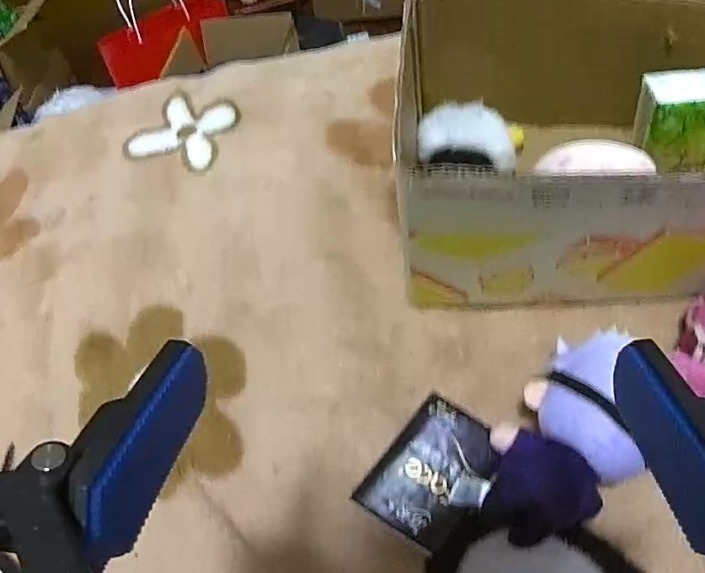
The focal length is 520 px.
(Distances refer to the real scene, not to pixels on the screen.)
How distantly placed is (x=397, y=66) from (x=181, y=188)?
0.630 feet

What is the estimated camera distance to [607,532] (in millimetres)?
206

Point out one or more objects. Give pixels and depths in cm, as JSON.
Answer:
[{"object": "flower-patterned blanket", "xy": [82, 240], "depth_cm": 33.8}]

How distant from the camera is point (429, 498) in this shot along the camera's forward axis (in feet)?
0.703

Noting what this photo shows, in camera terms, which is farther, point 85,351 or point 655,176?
point 85,351

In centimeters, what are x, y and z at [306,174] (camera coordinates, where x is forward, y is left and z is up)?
(33.9, 3.1, 7.3)

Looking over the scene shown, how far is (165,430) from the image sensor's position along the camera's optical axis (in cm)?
9.4

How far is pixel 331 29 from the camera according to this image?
99.0 centimetres

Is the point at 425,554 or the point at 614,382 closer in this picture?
the point at 614,382

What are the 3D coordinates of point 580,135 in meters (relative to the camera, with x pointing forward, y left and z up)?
(0.320, -0.156, 0.101)

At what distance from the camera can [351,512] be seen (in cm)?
23.2

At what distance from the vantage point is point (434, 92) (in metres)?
0.316

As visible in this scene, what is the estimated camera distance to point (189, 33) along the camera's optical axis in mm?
765

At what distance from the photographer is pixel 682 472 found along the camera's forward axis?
7.4 cm

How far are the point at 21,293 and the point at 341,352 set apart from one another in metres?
0.237

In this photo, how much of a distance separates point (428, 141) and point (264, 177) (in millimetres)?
118

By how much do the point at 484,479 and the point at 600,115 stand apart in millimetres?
251

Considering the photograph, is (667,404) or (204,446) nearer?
(667,404)
